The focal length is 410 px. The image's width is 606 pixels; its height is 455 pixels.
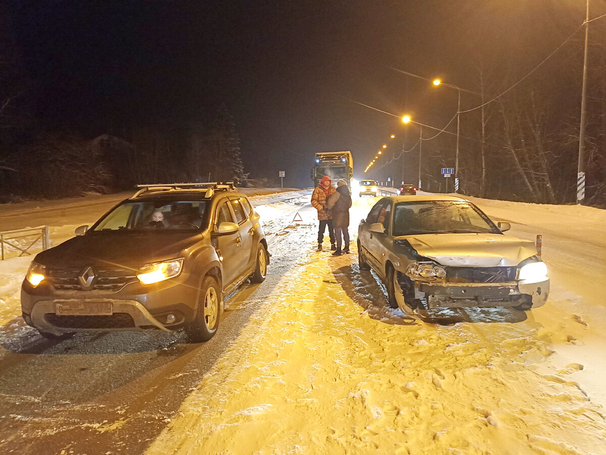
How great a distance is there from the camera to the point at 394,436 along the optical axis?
2881mm

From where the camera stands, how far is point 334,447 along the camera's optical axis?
278 centimetres

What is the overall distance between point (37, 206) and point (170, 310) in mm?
29178

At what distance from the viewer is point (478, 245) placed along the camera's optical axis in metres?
5.02

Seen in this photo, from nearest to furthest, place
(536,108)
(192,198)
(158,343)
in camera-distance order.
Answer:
(158,343) → (192,198) → (536,108)

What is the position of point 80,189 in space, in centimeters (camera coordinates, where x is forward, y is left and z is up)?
(4022, 2199, 379)

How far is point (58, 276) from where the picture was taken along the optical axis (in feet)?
13.7

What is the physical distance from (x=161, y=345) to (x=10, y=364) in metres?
1.47

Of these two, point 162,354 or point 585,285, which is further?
point 585,285

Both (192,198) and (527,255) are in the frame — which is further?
(192,198)

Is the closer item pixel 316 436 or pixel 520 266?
pixel 316 436

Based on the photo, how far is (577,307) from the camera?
5559 mm

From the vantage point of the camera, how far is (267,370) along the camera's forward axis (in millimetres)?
3918

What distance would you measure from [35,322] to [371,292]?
14.9 feet

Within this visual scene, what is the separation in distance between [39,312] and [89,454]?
2.00 m

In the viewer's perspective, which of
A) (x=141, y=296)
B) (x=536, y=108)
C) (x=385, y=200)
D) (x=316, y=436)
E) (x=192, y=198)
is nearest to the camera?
(x=316, y=436)

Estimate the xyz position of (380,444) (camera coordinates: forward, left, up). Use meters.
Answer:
(2.79, -0.53, -1.49)

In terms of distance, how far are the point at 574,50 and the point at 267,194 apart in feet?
96.2

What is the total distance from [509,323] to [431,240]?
1382 millimetres

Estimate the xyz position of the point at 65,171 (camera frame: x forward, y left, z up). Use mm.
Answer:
(38594, 22496, 5318)

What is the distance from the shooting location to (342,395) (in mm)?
3441

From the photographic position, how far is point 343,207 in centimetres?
979

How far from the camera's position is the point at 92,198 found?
119 feet
